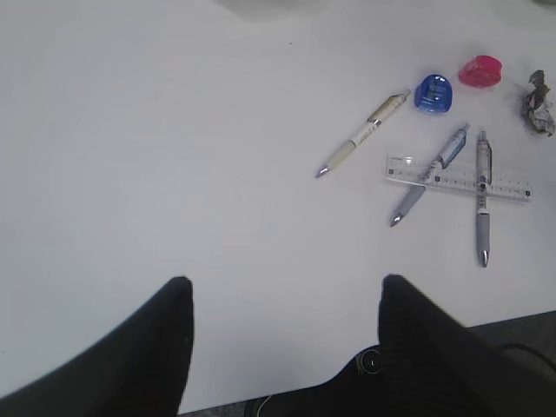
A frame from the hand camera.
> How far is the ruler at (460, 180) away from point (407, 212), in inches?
2.8 inches
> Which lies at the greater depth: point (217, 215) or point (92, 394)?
point (217, 215)
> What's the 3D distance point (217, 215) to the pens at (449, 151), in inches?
10.1 inches
